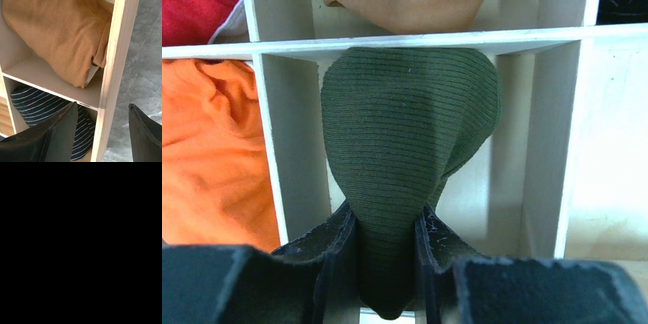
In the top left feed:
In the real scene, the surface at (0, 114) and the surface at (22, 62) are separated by 126 millimetres, point to point.
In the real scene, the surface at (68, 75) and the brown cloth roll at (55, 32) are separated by 37 millimetres, point to point.
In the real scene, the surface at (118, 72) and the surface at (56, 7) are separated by 72 millimetres, point to point.
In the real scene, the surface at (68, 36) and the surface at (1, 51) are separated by 80 millimetres, point to point.
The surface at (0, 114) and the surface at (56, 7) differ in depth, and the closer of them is the surface at (56, 7).
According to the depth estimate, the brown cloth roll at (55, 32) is 141 millimetres from the camera.
